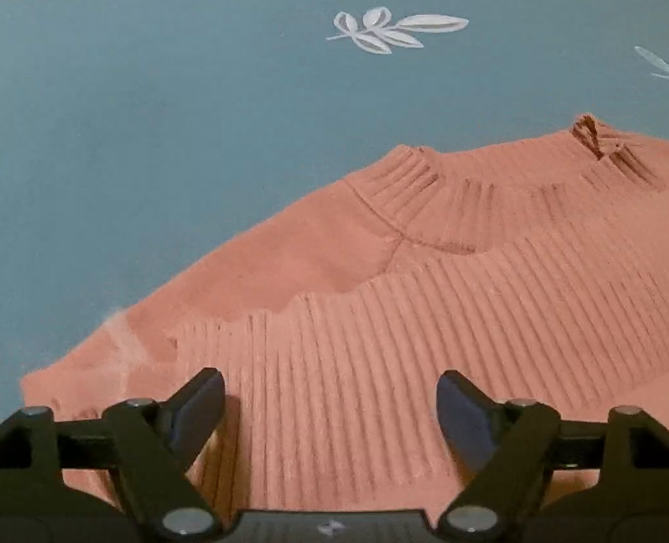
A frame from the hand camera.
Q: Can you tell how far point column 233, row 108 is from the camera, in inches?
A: Approximately 11.5 inches
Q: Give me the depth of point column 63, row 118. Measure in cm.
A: Approximately 29.0 centimeters
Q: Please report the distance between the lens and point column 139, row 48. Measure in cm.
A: Approximately 34.1 centimeters
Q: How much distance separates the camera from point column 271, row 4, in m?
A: Approximately 0.379 meters
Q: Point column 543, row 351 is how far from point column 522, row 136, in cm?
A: Approximately 16.2 centimeters
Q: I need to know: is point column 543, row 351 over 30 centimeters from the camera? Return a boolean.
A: False
